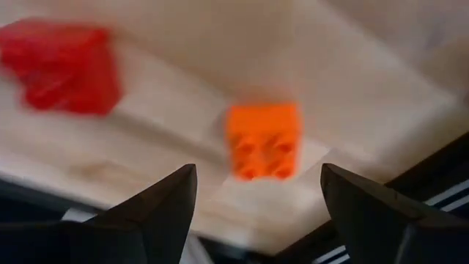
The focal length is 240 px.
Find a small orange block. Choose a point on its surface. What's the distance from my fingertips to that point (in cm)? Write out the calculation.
Where the fingertips would meet: at (262, 173), depth ≈ 10.9 cm
Small orange block: at (263, 139), depth ≈ 11.0 cm
Ahead = object depth - fingertip depth = 11.0 - 10.9 = 0.1 cm
Right of the fingertips ≈ 0.1 cm
Down from the fingertips ≈ -1.5 cm
Total distance = √(ahead² + right² + down²) = √(0.1² + 0.1² + (-1.5)²) = 1.5 cm
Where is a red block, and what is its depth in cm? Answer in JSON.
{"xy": [62, 67], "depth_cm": 8.8}
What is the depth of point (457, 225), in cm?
4.9
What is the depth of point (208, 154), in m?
0.14
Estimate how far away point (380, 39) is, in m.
0.10
